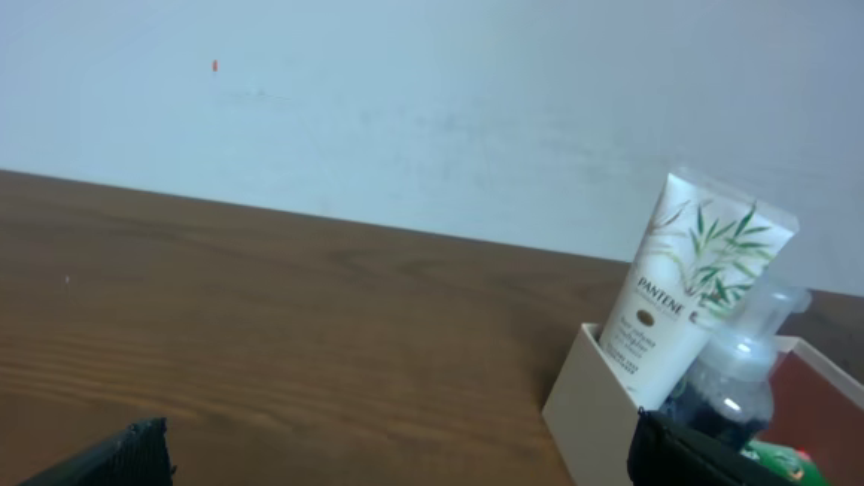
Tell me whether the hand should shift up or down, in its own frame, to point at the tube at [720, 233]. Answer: Go down.
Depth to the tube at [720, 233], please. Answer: I'd estimate 0.256 m.
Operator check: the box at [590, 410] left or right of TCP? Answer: My answer: right.
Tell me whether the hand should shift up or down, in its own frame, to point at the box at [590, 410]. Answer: Go down.
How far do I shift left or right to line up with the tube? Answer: Looks like 0.176 m to the right.
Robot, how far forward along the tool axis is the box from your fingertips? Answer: Something like 0.177 m.
